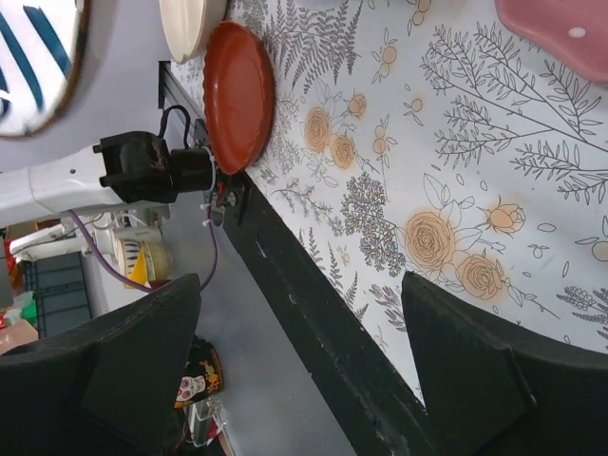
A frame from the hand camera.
How much more must the gripper move forward for its fingers to be level with the pink scalloped plate at pixel (x=566, y=28)?
[1] 40 millimeters
[2] 82 millimeters
=> 2
Which way is the pink scalloped plate at pixel (x=566, y=28), left or right of the gripper jaws?
[1] left
[2] right
=> 2
